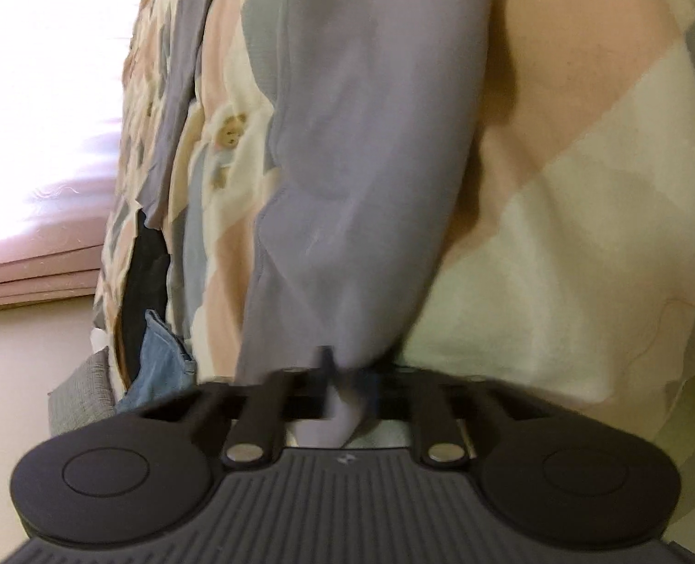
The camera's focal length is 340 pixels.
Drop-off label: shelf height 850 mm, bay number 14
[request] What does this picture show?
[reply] It shows a black gripper at a piece of grey cloth lying on patterned bedding, with other fabric items and a bright window beyond.
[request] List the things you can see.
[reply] A black gripper, grey cloth, patterned bedding, a black item, blue denim, a grey textured item and a bright window.
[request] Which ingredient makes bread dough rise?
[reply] Yeast
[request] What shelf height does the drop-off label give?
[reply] 850 mm
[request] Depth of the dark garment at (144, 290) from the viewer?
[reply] 45.2 cm.
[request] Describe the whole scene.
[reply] A black gripper reaches over patterned bedding in peach, cream and grey-green, with a piece of grey cloth between its jaws. Further back lie more grey cloth, something black and a piece of blue denim. The view is turned sideways, and a bright window with a pinkish covering is at the upper left.
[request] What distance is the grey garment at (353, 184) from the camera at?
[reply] 12.3 cm.
